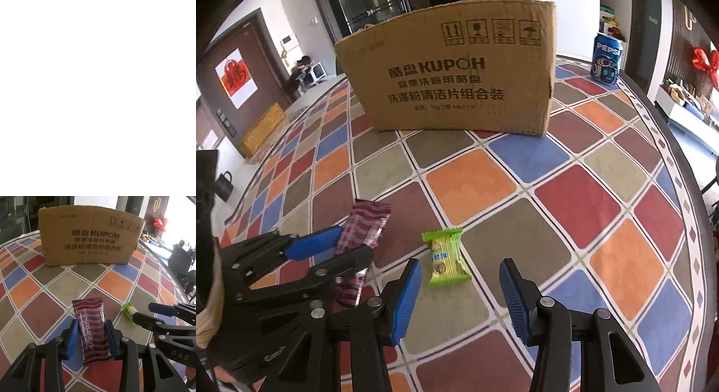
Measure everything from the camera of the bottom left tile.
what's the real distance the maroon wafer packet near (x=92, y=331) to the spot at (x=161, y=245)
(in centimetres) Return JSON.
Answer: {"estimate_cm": 299.9}
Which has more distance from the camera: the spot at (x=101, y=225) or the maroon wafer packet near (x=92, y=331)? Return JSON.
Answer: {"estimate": "spot at (x=101, y=225)"}
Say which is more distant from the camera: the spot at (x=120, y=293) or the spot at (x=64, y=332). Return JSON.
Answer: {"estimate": "spot at (x=120, y=293)"}
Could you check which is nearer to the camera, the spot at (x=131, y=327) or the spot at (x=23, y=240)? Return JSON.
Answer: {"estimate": "spot at (x=131, y=327)"}
